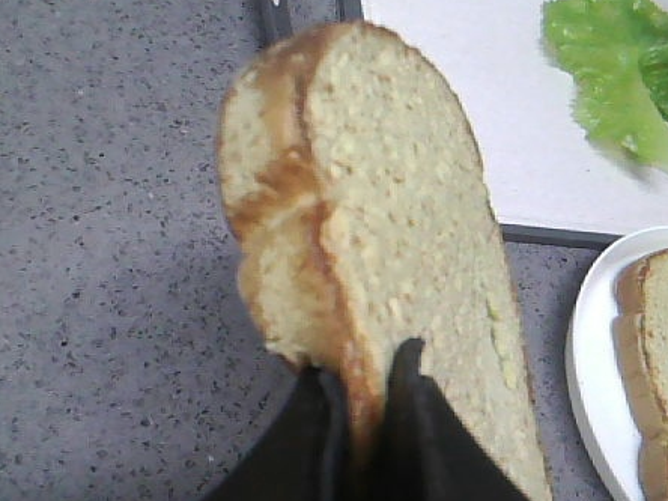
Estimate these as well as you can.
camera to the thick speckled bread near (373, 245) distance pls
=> 12.7 cm
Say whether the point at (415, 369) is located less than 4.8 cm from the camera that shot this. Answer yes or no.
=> no
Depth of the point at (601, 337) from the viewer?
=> 34.2 cm
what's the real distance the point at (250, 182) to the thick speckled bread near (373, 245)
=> 2.3 cm
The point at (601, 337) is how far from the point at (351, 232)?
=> 25.6 cm
